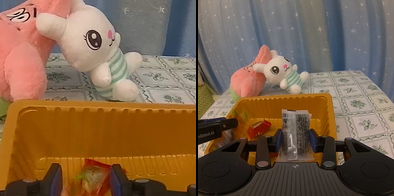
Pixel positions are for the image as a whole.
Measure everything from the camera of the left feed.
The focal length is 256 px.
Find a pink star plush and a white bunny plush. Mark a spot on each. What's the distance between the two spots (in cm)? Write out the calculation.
Pink star plush: at (5, 51), depth ≈ 29.8 cm
White bunny plush: at (97, 48), depth ≈ 35.2 cm
Offset across the image ≈ 11.6 cm
Depth offset = 35.2 - 29.8 = 5.4 cm
Total distance = √(offset across the image² + depth offset²) = √(11.6² + 5.4²) = 12.8 cm
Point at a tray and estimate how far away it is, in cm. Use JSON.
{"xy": [111, 124], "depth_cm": 28.6}
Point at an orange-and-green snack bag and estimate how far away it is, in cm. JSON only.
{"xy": [85, 195], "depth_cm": 21.9}
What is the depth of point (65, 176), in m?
0.275
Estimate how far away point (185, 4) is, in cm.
61.9
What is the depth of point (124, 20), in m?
0.589
